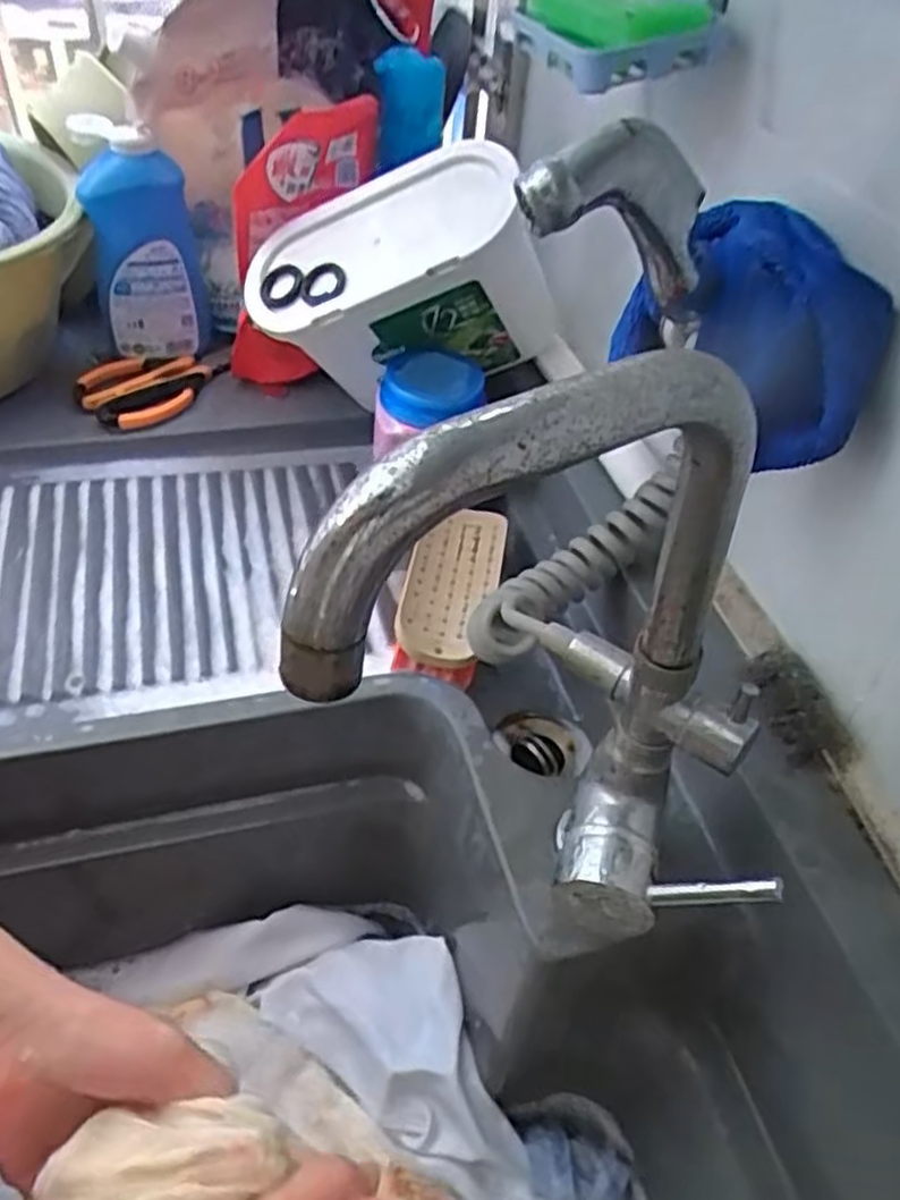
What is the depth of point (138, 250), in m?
0.682
